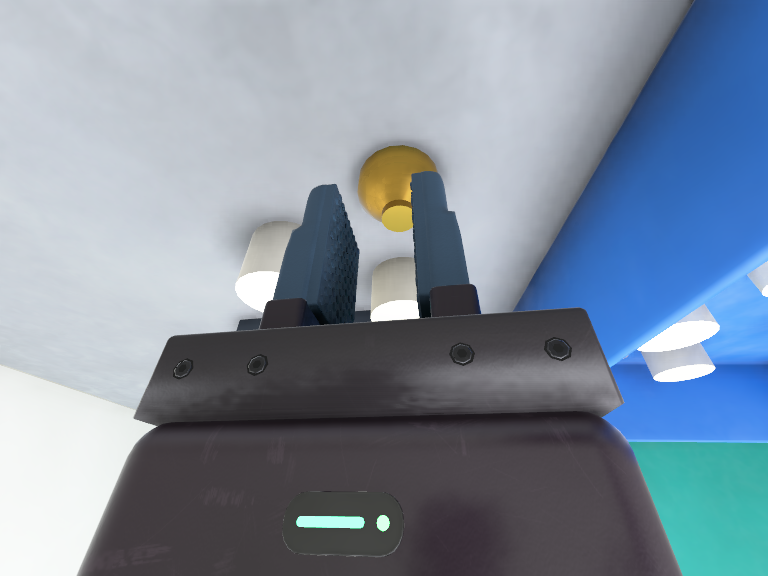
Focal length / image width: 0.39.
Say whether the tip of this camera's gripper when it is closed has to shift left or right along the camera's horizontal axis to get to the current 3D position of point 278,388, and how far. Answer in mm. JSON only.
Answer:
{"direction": "left", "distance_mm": 21}

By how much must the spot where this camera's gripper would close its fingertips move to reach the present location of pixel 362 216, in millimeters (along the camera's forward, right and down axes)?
(139, -17, -32)

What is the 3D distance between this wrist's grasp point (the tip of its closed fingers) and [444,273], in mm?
55

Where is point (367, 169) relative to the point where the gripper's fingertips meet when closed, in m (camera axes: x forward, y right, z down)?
(0.087, -0.010, -0.052)

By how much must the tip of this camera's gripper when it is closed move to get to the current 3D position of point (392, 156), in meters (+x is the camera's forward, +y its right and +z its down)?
(0.080, 0.006, -0.058)

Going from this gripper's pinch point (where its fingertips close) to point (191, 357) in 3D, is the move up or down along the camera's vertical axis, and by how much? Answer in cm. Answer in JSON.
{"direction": "down", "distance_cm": 4.4}

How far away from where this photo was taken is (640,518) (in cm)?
4.4

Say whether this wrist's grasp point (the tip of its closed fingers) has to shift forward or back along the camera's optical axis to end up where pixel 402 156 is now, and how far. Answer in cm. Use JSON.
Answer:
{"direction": "forward", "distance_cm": 7.9}

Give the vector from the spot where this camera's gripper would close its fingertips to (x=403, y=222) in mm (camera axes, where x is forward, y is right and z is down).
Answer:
(91, 14, -17)

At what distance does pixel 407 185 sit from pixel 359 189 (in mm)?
37

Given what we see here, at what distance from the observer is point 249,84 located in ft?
0.61

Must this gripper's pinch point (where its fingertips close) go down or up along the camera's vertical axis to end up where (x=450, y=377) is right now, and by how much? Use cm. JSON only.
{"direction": "down", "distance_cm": 4.5}

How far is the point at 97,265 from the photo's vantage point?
12.83 inches

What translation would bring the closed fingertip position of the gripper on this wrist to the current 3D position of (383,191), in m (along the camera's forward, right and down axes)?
(0.084, 0.000, -0.036)

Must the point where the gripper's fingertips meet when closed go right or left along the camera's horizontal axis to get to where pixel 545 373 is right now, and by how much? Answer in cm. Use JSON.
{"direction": "right", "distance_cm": 3.0}

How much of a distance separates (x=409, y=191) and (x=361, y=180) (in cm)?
3.6

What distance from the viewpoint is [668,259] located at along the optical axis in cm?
16.5

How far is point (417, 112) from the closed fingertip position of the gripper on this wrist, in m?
0.11

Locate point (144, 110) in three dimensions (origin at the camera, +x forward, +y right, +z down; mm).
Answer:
(199, -149, -111)

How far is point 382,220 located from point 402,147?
50 mm
